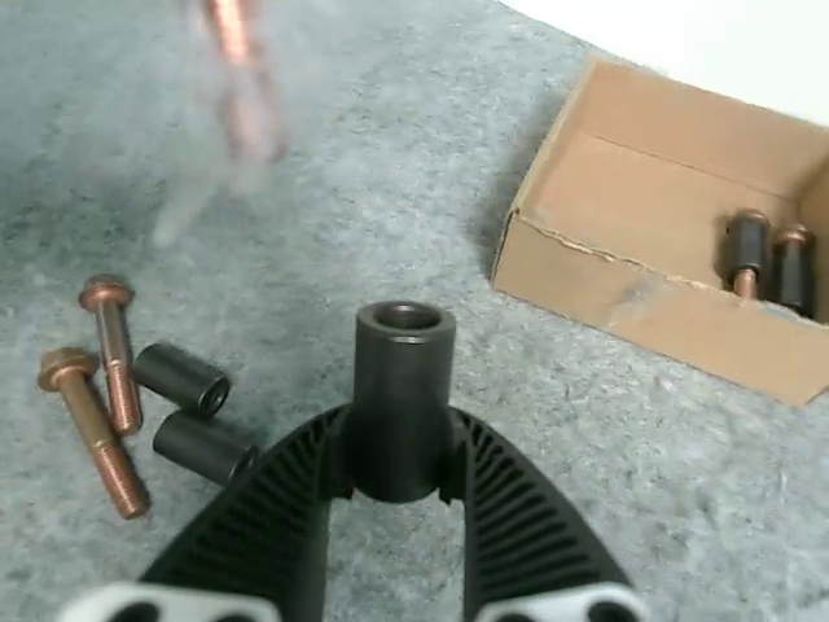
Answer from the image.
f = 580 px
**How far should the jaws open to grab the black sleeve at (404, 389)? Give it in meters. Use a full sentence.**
The black sleeve at (404, 389) is approximately 0.017 m in width.

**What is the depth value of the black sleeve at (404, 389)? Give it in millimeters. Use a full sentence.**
The black sleeve at (404, 389) is at a depth of 96 mm.

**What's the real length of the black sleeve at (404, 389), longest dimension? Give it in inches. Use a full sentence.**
The actual length of the black sleeve at (404, 389) is close to 1.4 in.

